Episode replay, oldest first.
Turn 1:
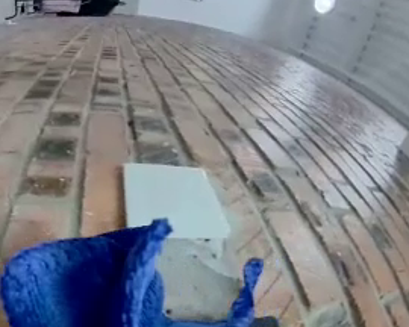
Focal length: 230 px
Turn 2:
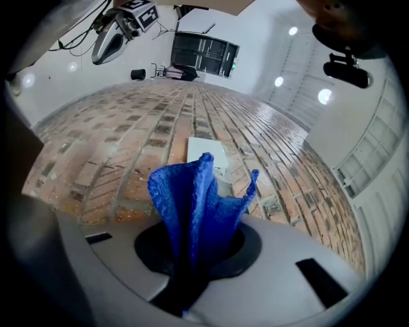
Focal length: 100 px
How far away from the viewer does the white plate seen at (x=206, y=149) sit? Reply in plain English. From the lens, the white plate seen at (x=206, y=149) is about 8.8 inches away.
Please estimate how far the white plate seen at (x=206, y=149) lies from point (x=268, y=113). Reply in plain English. From the white plate seen at (x=206, y=149) to point (x=268, y=113) it is 52.7 inches.
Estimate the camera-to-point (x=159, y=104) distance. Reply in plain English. Looking through the camera, point (x=159, y=104) is about 16.2 inches away.
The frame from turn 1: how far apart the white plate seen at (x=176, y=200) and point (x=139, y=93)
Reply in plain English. The vector from the white plate seen at (x=176, y=200) to point (x=139, y=93) has a length of 11.7 inches.
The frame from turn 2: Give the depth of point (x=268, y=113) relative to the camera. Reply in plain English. The distance between the lens and point (x=268, y=113) is 41.9 inches.
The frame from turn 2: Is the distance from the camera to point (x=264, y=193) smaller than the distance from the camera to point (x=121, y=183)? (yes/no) no
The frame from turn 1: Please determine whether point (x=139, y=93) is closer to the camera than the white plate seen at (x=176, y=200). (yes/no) no
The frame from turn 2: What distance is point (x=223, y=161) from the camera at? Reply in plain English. Point (x=223, y=161) lies at roughly 8.1 inches from the camera.
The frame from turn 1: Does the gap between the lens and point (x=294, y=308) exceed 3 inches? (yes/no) yes
